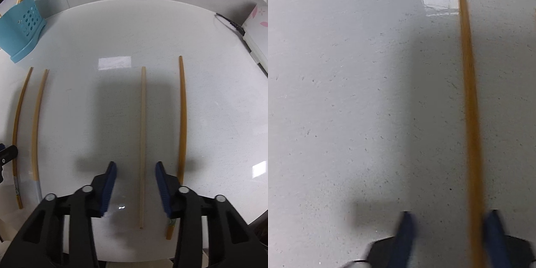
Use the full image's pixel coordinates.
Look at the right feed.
Checking: how far is pixel (397,44) from my camera right now? -> approximately 0.14 m
How far back from the lens is pixel (422,93)? -> approximately 0.13 m
For pixel (274,112) and pixel (344,200), how much farther from the camera is the first? -> approximately 0.02 m
How far does the camera sit from pixel (335,150)? -> approximately 0.13 m
What's the distance to pixel (528,44) from the camera position? -> approximately 0.13 m
what is distance of pixel (302,135) to the camera -> approximately 0.14 m
